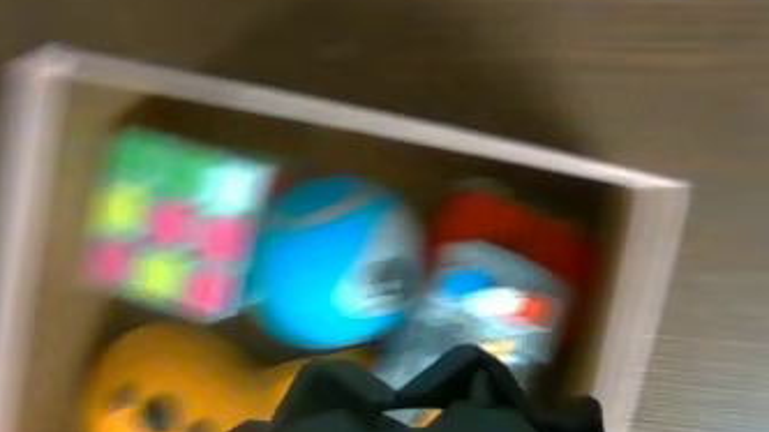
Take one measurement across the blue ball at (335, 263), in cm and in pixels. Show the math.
Physical span ≈ 5.6 cm
Edge pixels: (255, 263), (421, 263)
Span in the image = 421 - 255 = 166 px
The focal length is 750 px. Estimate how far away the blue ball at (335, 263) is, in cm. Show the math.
Distance from the camera = focal length · physical span / span in the image = 750 · 5.6 / 166 = 25.3 cm
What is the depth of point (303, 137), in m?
0.31
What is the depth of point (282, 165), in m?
0.32
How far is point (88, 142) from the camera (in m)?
0.25
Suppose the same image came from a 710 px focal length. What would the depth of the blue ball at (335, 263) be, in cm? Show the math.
Distance from the camera = focal length · physical span / span in the image = 710 · 5.6 / 166 = 24.0 cm
